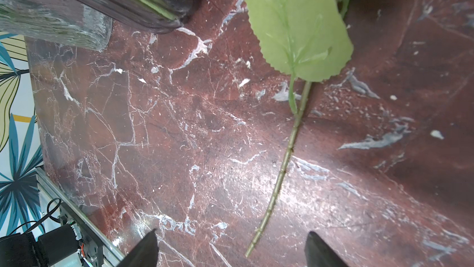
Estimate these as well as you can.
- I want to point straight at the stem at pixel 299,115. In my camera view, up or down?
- Up.
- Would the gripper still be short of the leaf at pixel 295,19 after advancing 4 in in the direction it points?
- No.
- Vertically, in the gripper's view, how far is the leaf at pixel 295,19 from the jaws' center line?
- Up by 3.7 in.
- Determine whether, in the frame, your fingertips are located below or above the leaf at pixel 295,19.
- Below.
